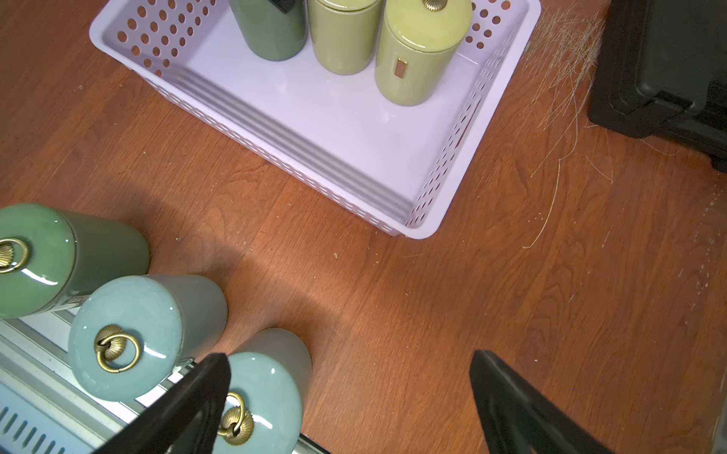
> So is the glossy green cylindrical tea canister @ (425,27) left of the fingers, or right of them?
right
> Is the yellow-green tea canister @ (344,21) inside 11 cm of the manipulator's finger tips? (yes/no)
no
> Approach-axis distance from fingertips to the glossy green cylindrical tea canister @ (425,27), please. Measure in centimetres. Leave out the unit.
20.7
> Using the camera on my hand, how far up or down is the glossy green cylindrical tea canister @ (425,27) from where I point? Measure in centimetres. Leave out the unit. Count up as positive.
+13.1
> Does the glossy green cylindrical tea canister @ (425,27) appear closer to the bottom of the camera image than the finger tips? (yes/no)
no
